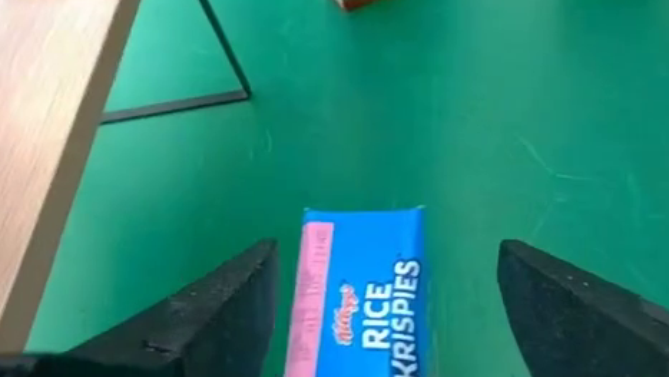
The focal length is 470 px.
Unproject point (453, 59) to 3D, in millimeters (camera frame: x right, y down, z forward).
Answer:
(89, -97, 342)

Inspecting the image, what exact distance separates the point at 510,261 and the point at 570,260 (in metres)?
0.177

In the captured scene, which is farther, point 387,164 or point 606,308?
point 387,164

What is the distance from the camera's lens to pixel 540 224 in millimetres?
263

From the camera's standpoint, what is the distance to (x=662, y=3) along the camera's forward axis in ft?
1.087

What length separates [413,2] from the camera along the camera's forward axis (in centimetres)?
38.3

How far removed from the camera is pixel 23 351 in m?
0.130

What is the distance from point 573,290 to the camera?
0.077 m

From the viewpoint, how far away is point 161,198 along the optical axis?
0.327 m

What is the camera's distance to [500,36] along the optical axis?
345 mm

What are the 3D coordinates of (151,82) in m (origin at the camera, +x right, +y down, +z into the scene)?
(-0.154, -0.090, 0.393)

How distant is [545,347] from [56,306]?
30.7 cm

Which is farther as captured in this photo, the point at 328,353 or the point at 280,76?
the point at 280,76

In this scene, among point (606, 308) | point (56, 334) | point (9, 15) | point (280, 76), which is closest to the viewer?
point (606, 308)

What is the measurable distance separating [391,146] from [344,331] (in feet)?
0.655

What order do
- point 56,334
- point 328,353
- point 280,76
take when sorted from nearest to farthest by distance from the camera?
point 328,353 → point 56,334 → point 280,76

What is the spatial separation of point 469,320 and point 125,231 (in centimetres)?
22.9

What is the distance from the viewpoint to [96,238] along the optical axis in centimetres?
32.0

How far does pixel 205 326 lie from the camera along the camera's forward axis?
0.220ft

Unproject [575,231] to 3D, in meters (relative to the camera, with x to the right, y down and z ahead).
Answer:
(0.136, 0.024, 0.257)

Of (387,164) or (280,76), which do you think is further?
(280,76)

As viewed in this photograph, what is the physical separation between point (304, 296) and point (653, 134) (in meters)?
0.259

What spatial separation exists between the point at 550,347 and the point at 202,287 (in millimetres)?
63
